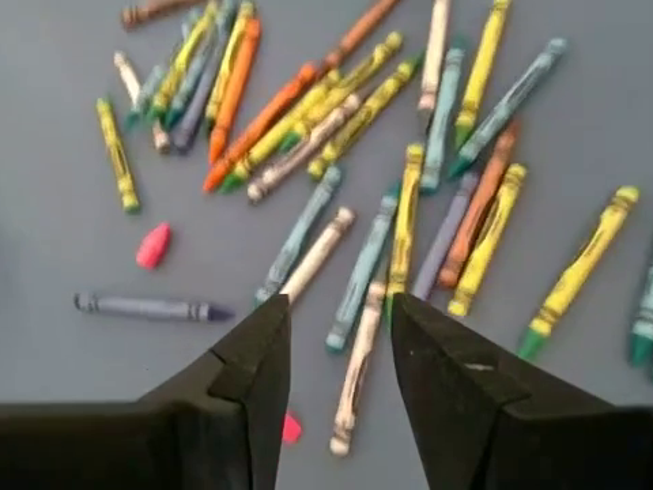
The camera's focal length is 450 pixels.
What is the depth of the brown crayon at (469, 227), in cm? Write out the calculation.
Real span ≈ 9.0 cm
Edges: (444, 287), (515, 120)
Apparent span = √((515 − 444)² + (287 − 120)²) = 181 px
Depth = focal length × real span ÷ apparent span = 450 × 9.0 ÷ 181 = 22.4 cm
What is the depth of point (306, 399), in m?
0.21
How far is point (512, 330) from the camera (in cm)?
19.7
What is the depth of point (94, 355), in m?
0.24
